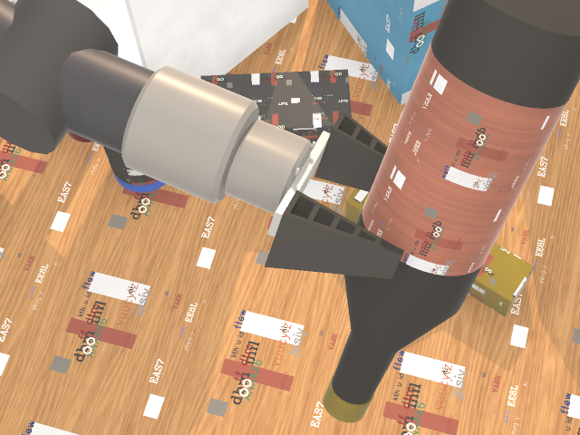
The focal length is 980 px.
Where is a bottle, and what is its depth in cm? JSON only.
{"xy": [454, 173], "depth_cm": 49.6}
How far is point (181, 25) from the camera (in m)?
0.920
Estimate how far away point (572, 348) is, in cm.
89.4
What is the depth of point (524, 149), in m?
0.490
